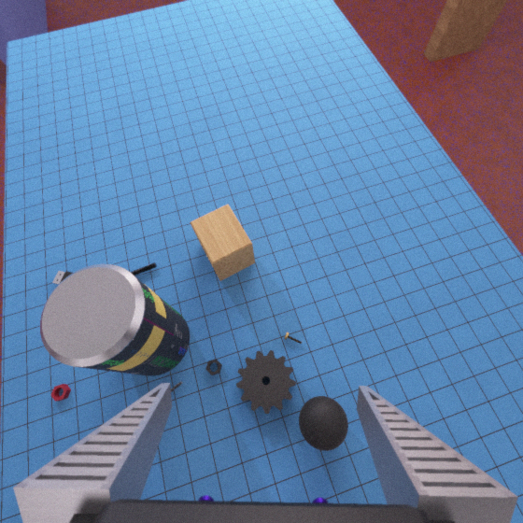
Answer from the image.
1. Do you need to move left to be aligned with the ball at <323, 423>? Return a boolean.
false
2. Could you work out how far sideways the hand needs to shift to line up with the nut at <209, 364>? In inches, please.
left by 2.0
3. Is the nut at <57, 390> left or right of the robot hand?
left
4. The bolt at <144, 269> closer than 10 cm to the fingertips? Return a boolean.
false
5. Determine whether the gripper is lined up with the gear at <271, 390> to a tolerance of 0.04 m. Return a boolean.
false
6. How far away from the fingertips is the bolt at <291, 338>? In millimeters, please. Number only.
135
